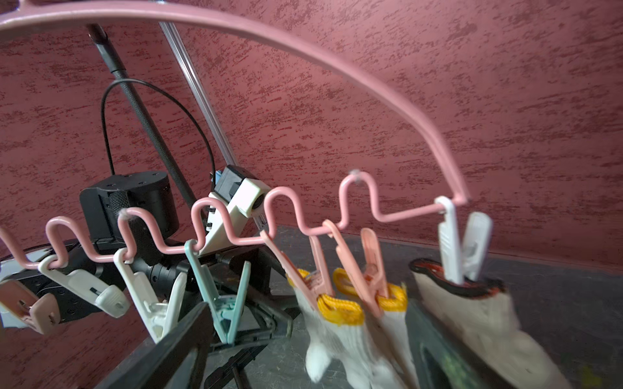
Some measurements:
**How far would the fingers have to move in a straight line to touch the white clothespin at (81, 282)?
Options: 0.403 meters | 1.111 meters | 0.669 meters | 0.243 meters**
0.243 meters

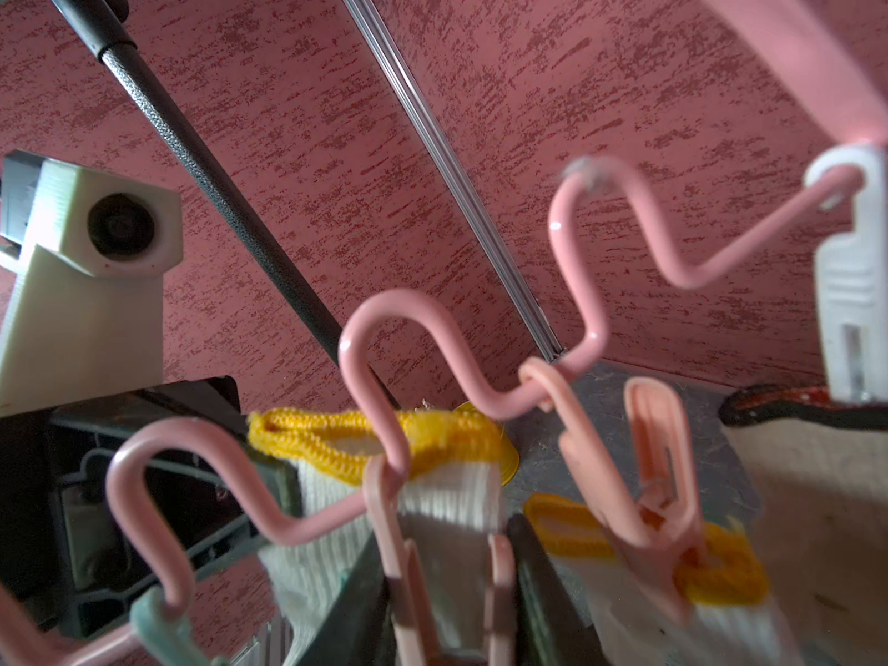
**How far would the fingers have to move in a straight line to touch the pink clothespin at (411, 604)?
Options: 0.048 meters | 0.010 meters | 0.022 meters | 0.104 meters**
0.022 meters

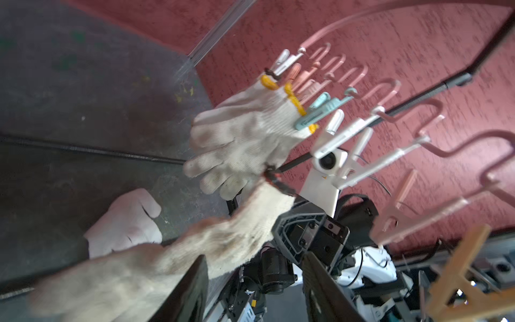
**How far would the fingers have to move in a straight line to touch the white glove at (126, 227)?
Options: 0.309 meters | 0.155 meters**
0.309 meters

